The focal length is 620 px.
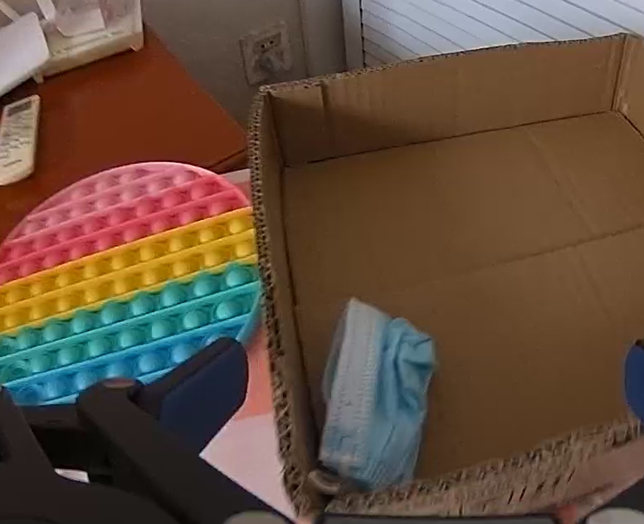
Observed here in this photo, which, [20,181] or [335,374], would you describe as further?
[20,181]

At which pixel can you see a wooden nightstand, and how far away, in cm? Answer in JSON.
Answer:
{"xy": [171, 107], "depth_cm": 58.5}

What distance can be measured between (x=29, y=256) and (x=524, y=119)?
13.53 inches

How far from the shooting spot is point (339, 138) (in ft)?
1.264

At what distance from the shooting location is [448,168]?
0.378m

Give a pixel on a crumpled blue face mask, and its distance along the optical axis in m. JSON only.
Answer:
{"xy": [378, 389], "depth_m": 0.239}

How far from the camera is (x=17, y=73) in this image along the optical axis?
0.620 m

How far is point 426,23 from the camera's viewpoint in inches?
31.48

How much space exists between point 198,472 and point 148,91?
59.2 centimetres

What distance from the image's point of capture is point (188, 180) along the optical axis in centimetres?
39.9

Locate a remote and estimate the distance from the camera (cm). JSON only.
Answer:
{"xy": [17, 140], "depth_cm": 55.0}

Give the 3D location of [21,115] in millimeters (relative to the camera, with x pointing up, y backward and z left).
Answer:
(141, -582, 320)

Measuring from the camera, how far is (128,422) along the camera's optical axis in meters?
0.095

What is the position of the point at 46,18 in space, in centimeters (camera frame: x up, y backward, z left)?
(28.0, -66.0, 34.8)

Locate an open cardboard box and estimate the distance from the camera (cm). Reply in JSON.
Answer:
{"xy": [461, 107], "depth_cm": 38.1}

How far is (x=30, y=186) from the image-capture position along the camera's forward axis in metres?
0.529

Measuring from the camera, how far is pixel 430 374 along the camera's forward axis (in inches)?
10.18

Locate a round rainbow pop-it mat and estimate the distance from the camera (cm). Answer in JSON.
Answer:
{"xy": [113, 273], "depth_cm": 35.7}

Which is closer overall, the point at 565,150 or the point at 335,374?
the point at 335,374

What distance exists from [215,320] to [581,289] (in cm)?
19.3

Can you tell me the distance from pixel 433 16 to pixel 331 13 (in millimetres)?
245

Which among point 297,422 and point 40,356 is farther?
point 40,356
